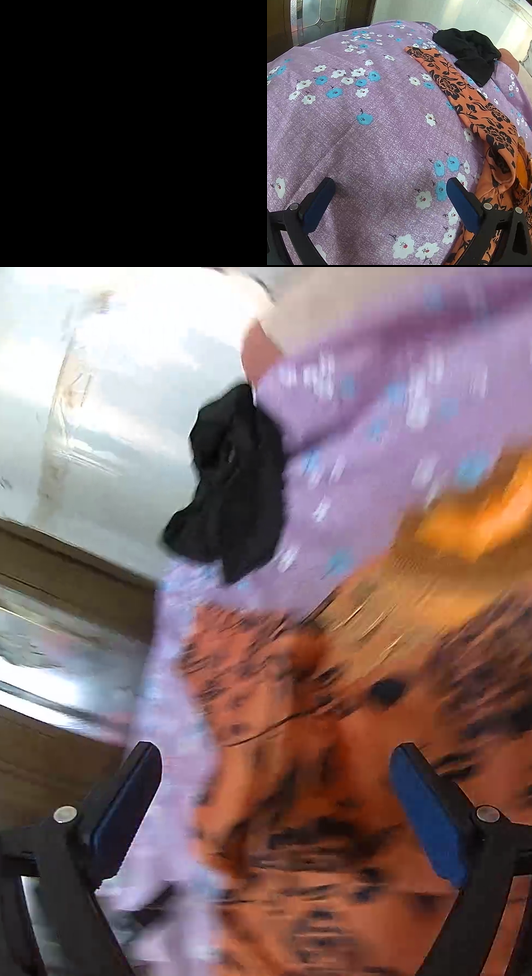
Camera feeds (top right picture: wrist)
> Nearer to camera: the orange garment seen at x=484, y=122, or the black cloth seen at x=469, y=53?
orange garment
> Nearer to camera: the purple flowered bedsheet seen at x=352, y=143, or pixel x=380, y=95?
purple flowered bedsheet seen at x=352, y=143
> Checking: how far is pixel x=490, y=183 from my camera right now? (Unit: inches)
5.1
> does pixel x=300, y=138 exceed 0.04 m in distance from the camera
yes
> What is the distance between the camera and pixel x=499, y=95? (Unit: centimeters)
35.4
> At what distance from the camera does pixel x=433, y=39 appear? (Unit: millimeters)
390
